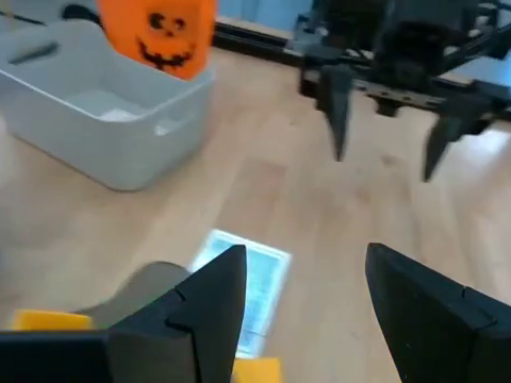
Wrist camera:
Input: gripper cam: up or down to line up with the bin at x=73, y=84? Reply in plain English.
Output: Should be up.
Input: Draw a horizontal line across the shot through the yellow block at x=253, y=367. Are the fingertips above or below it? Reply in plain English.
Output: In the shot, the fingertips are above the yellow block at x=253, y=367.
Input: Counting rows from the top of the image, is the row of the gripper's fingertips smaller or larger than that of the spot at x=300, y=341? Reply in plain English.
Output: The row number is smaller for the gripper's fingertips.
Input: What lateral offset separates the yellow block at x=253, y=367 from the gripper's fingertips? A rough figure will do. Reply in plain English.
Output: I'd say 2 centimetres to the left.
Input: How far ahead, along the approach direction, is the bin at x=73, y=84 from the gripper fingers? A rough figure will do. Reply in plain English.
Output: 34 centimetres along the approach axis.
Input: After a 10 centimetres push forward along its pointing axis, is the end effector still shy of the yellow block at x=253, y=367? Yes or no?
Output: no
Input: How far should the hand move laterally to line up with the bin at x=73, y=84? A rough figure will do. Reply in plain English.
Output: I'd say 25 centimetres to the left.
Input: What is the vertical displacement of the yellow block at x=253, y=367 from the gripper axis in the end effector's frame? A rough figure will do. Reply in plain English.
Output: Move 10 centimetres down.
